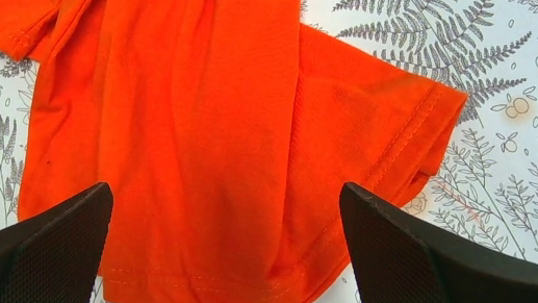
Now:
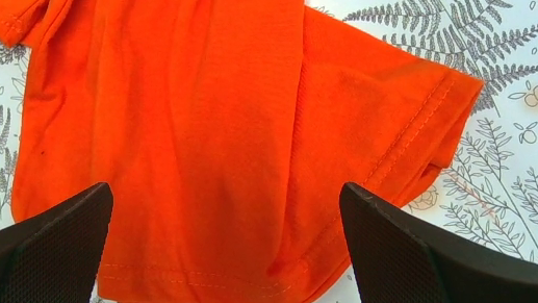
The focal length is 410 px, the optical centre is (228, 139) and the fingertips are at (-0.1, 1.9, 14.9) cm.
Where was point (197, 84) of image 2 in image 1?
[198, 97]
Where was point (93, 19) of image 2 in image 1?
[99, 34]
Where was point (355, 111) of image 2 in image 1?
[348, 122]
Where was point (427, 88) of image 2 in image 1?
[415, 101]
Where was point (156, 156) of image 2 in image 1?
[159, 165]
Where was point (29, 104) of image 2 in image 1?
[36, 116]
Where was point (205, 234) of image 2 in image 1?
[206, 240]
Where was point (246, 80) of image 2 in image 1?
[245, 93]
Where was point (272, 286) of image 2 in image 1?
[271, 289]
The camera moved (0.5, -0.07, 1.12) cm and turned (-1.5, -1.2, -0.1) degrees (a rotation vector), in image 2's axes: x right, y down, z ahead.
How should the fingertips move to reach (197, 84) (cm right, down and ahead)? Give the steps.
In image 1: (198, 97)
Lens distortion: small
Corrected for the turn = (198, 97) rotated by (1.5, 1.2, 0.1) degrees = (207, 86)
Disparity in x = 207 - 197 = 10 px
Pixels from centre = 207 - 228 = -21 px
Depth = (focal length * move right - pixels from centre * move ahead) / disparity = (410 * 0.5 - (-21) * 1.12) / 10 = (205 - (-23.52)) / 10 = 228.52 / 10 = 22.9 cm
Right of the camera = (x - centre x) * depth / focal length = (197 - 228) * 22.9 / 410 = -1.7 cm
Down from the camera = (y - centre y) * depth / focal length = (84 - 139) * 22.9 / 410 = -3.1 cm
Offset = (right, down, depth) - fingertips = (-1.7, -3.1, 22.9) - (-0.1, 1.9, 14.9) = (-1.6, -5.0, 8.0) cm
If I closed now, would that point be between the fingertips? no
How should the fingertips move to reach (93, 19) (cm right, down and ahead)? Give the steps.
In image 1: (99, 34)
Lens distortion: small
Corrected for the turn = (99, 34) rotated by (1.5, 1.2, 0.1) degrees = (108, 23)
Disparity in x = 108 - 93 = 15 px
Pixels from centre = 108 - 228 = -120 px
Depth = (focal length * move right - pixels from centre * move ahead) / disparity = (410 * 0.5 - (-120) * 1.12) / 15 = (205 - (-134.4)) / 15 = 339.4 / 15 = 22.6 cm
Right of the camera = (x - centre x) * depth / focal length = (93 - 228) * 22.6 / 410 = -7.4 cm
Down from the camera = (y - centre y) * depth / focal length = (19 - 139) * 22.6 / 410 = -6.6 cm
Offset = (right, down, depth) - fingertips = (-7.4, -6.6, 22.6) - (-0.1, 1.9, 14.9) = (-7.3, -8.5, 7.7) cm
If I closed now, would that point be between the fingertips? no
